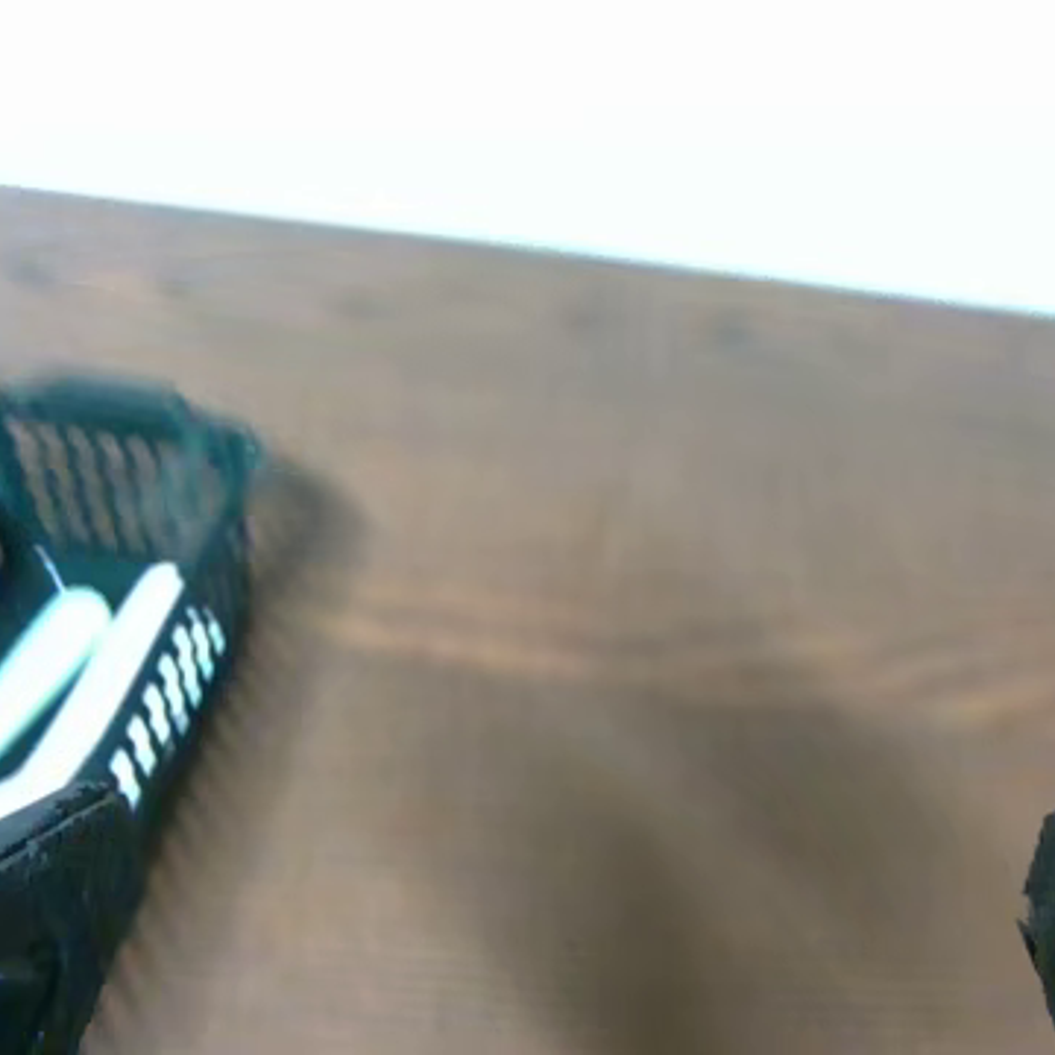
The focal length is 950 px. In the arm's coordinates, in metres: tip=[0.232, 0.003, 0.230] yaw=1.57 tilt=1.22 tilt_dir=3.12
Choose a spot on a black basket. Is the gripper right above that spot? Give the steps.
Black basket: at (65, 479)
Where the gripper would land: below the picture
Error right in the picture ≈ -0.195 m
Error up in the picture ≈ 0.237 m
Picture right, in the arm's axes = (cos(yaw), sin(yaw)) = (cos(1.57), sin(1.57)) = (0.001, 1.000)
Picture up, in the arm's axes = (-sin(yaw), cos(yaw)) = (-1.000, 0.001)
Move = error right × picture right + error up × picture up = -0.195 × (0.001, 1.000) + 0.237 × (-1.000, 0.001) = (-0.237, -0.195) m
Target = tip + move = (0.232, 0.003) + (-0.237, -0.195) = (-0.005, -0.192) m
Length of the move = √((-0.237)² + (-0.195)²) = 0.307 m
Lined up (within 0.02 m)? 0.307 ≥ 0.02, so no
